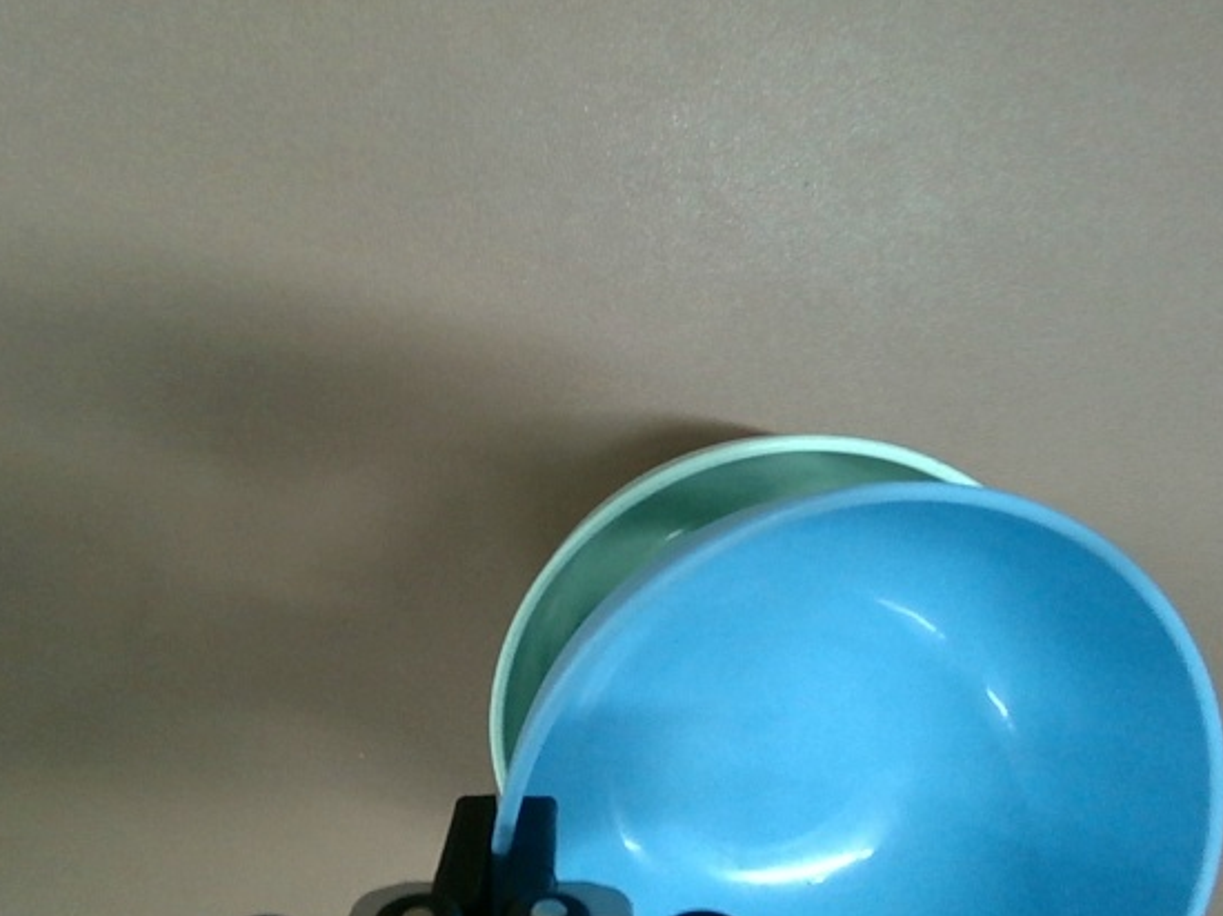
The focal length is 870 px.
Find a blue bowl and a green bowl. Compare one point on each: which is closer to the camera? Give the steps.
Blue bowl: pixel (897, 728), depth ~ 17.2 cm
Green bowl: pixel (714, 483), depth ~ 19.8 cm
Comparison: 17.2 < 19.8
Closer: blue bowl
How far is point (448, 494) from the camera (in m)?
0.23
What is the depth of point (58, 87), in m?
0.20
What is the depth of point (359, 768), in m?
0.26
